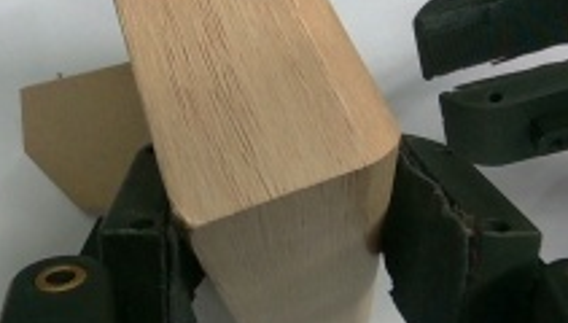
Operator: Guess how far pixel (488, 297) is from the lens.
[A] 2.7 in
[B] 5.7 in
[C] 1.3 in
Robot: A
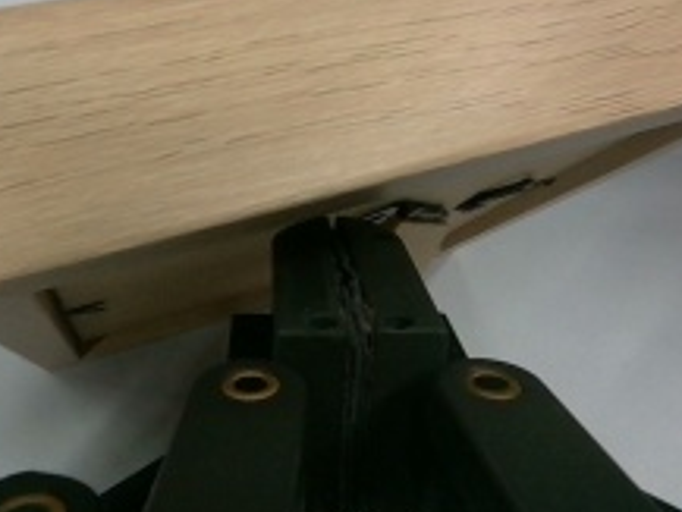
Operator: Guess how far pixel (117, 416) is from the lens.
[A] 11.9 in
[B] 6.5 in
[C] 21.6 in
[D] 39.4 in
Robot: B
